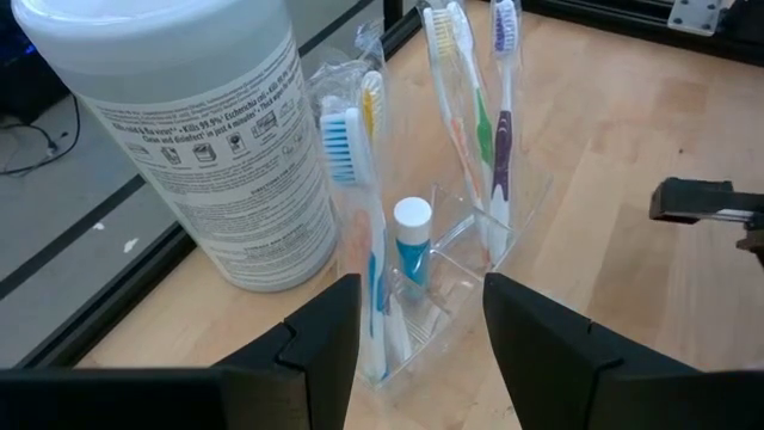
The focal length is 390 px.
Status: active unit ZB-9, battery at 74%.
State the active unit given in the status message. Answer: The active unit is ZB-9.
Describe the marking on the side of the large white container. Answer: Small printed text and icons
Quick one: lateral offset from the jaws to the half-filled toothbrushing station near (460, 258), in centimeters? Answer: 4.9 cm to the right
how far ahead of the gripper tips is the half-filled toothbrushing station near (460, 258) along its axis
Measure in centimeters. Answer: ~18.5 cm
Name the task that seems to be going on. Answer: Handling items in a clear organizer
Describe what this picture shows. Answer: A black gripper is over a wooden table with a clear holder of wrapped toothbrushes and a small blue bottle with a white cap, next to a large white container.
